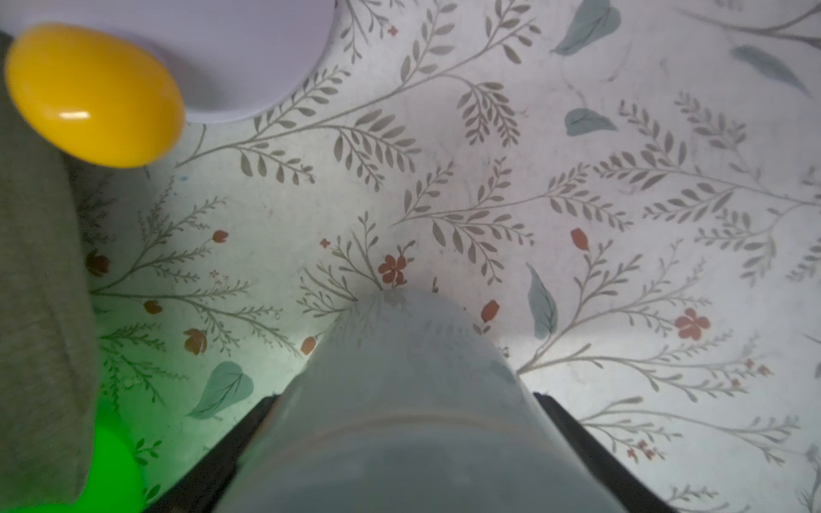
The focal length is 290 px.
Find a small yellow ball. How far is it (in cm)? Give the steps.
Pixel: (95, 93)
Edge pixels: (73, 155), (114, 36)
Span in the image = sqrt((114 - 73)^2 + (155 - 36)^2) = 126 px
True span: about 2.9 cm
Depth = focal length * true span / span in the image = 290 * 2.9 / 126 = 6.7 cm
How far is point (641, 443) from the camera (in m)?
0.135
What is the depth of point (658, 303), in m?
0.132
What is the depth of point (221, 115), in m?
0.112
